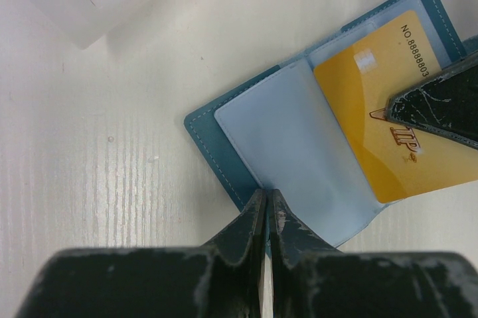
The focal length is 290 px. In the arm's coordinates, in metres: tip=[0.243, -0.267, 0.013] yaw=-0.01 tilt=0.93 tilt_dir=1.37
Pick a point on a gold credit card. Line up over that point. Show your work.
Gold credit card: at (414, 163)
Spot straight below the gripper: (264, 194)
Offset right in the picture ≈ 0.071 m
Offset up in the picture ≈ 0.016 m
Picture right, in the arm's axes = (cos(yaw), sin(yaw)) = (cos(-0.01), sin(-0.01)) = (1.000, -0.010)
Picture up, in the arm's axes = (-sin(yaw), cos(yaw)) = (0.010, 1.000)
Move = offset right × picture right + offset up × picture up = 0.071 × (1.000, -0.010) + 0.016 × (0.010, 1.000) = (0.071, 0.015) m
New position = tip + move = (0.243, -0.267) + (0.071, 0.015) = (0.314, -0.252) m
Length of the move = √(0.071² + 0.015²) = 0.073 m
Lined up before the move (within 0.02 m)? 0.073 ≥ 0.02, so no
